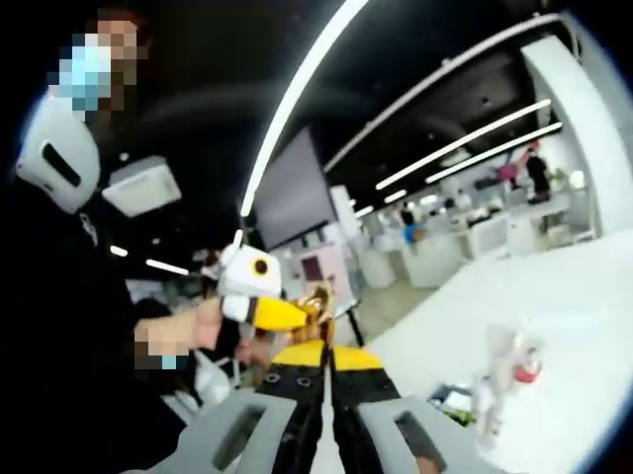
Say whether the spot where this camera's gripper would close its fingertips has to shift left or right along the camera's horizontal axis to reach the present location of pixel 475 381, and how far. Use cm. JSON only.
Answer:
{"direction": "right", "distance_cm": 28.2}

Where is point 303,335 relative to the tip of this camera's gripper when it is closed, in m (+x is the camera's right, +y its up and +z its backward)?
(-0.030, -0.007, -0.010)

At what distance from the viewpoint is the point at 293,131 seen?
104.29 inches

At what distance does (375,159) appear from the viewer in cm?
415.4

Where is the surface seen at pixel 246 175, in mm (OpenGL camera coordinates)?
(-1340, 1176, -3093)

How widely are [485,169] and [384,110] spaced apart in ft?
9.750

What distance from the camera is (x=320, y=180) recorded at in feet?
2.062

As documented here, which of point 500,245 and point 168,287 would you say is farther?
point 168,287

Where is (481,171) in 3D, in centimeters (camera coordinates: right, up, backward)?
(347.5, 174.2, -364.4)

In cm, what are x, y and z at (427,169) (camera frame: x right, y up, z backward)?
(251.2, 199.0, -466.8)

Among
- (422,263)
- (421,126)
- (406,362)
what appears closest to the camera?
(406,362)

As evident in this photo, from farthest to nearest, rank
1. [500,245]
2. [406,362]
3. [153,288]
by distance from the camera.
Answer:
[153,288], [500,245], [406,362]

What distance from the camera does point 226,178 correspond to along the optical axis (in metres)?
2.906

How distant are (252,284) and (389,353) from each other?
19.42 inches

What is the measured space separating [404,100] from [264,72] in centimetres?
182.7

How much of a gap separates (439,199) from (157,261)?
702.2 cm

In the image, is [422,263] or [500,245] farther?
[422,263]

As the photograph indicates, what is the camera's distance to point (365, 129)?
2868 mm

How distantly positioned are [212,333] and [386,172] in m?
5.216

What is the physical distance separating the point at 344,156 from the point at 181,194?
295.5 centimetres

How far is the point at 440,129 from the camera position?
3218mm

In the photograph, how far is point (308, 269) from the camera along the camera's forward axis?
955mm

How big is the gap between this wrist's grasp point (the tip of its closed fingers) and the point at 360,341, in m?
0.885

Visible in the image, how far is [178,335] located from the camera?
211 millimetres

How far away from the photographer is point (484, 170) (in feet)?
11.752

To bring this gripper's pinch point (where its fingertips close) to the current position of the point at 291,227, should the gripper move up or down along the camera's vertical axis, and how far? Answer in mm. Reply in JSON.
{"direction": "up", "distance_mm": 135}
